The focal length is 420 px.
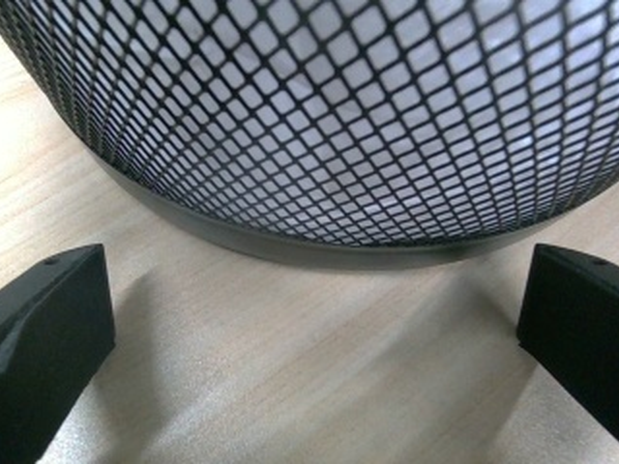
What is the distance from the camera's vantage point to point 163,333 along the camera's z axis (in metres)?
0.126

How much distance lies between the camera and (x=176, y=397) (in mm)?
120

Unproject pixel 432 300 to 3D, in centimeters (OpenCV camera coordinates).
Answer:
(3.9, 2.2, 14.0)

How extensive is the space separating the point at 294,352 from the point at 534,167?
8.2cm

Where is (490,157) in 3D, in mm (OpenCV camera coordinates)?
(32, -13, 78)

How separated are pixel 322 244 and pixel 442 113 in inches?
2.14

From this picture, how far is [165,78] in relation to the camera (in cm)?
7.0

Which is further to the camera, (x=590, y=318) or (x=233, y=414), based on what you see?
(x=233, y=414)

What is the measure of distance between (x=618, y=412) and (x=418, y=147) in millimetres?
60

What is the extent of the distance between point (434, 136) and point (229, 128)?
0.036 metres

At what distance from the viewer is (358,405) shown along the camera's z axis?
0.408 ft

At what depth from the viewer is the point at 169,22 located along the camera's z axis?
0.194 feet

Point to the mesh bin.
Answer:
(347, 116)

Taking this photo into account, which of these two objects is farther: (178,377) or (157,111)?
(178,377)

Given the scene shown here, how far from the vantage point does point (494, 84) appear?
0.213 ft

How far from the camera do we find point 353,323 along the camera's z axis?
0.134 metres

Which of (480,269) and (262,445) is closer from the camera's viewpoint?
(262,445)

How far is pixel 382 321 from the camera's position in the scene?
135 mm
